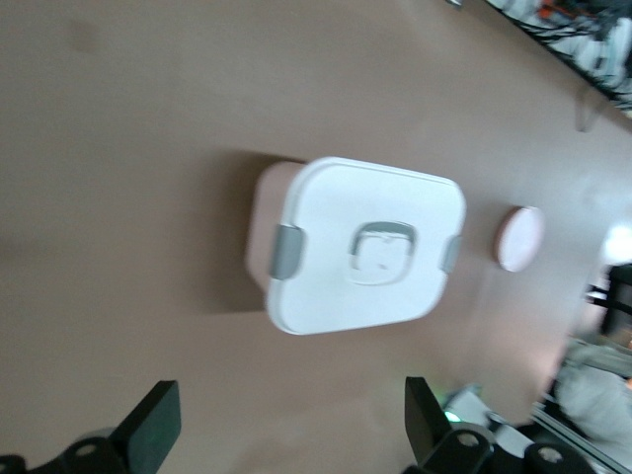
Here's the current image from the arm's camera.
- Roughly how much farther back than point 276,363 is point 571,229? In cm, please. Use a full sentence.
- The additional distance from the camera to point 571,229, beyond point 276,363, is 53.1 cm.
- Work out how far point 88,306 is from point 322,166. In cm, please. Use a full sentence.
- The distance from point 88,306 to point 322,166 is 35.2 cm.
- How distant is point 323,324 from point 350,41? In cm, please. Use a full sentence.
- The direct distance between point 350,41 and point 323,324 works out to 42.7 cm.
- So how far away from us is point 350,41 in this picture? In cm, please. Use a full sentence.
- From where the picture was taken, point 350,41 is about 58.6 cm away.
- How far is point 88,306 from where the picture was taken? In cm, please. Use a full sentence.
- From where the picture was taken, point 88,306 is about 49.3 cm away.
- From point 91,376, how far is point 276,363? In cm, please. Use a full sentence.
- Point 91,376 and point 276,363 sit about 29.7 cm from each other.
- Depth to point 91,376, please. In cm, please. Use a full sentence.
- The z-distance from the camera to point 91,376 is 52.2 cm.
